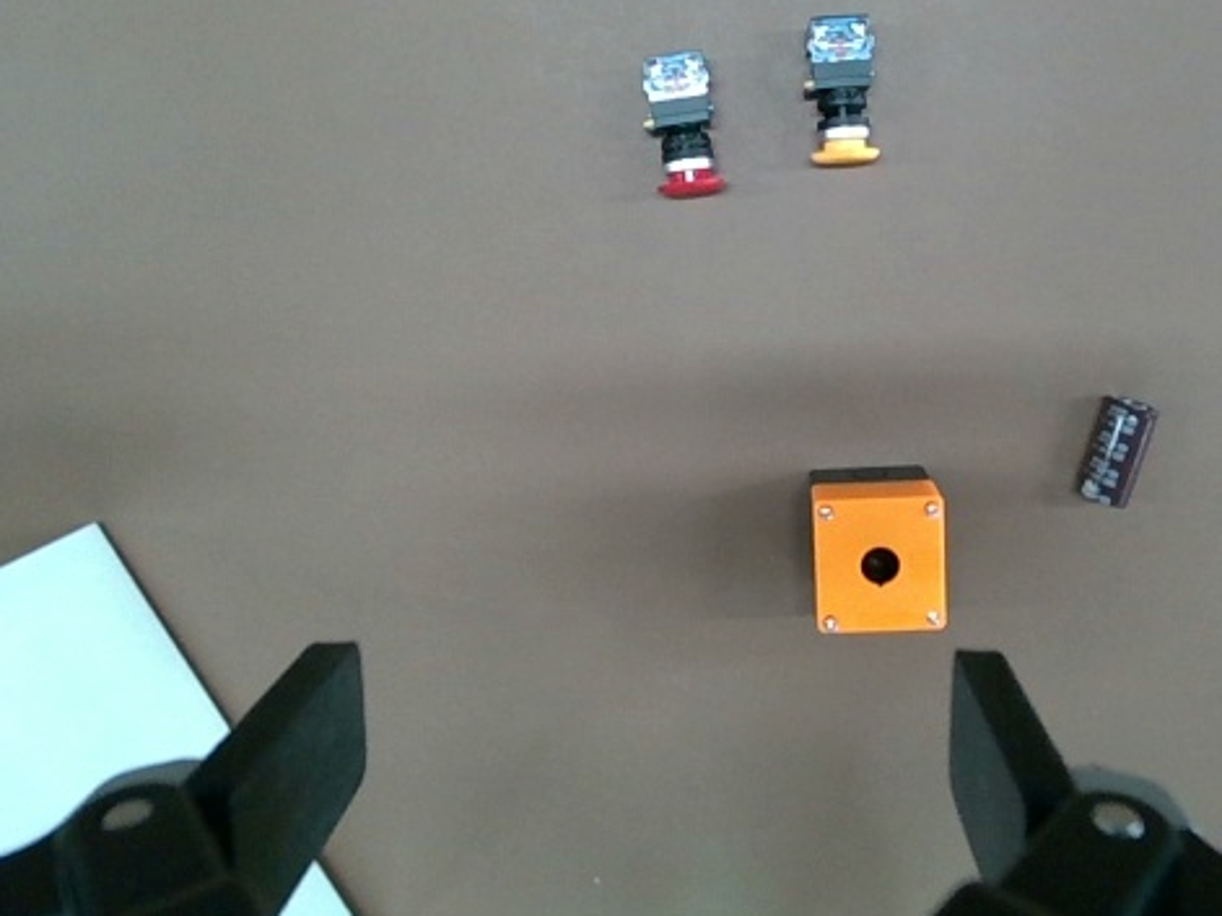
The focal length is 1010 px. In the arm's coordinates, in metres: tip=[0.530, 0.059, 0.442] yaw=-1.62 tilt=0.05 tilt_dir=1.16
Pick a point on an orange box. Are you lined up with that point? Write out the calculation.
Orange box: at (878, 515)
Where the gripper would land: (740, 335)
Offset right in the image ≈ 0.076 m
Offset up in the image ≈ -0.094 m
Image right, in the arm's axes = (cos(yaw), sin(yaw)) = (cos(-1.62), sin(-1.62)) = (-0.049, -0.999)
Image up, in the arm's axes = (-sin(yaw), cos(yaw)) = (0.999, -0.049)
Move = offset right × image right + offset up × image up = 0.076 × (-0.049, -0.999) + (-0.094) × (0.999, -0.049) = (-0.098, -0.071) m
Target = tip + move = (0.530, 0.059) + (-0.098, -0.071) = (0.432, -0.012) m
Distance to move = √((-0.098)² + (-0.071)²) = 0.121 m
Lined up (within 0.02 m)? 0.121 ≥ 0.02, so no
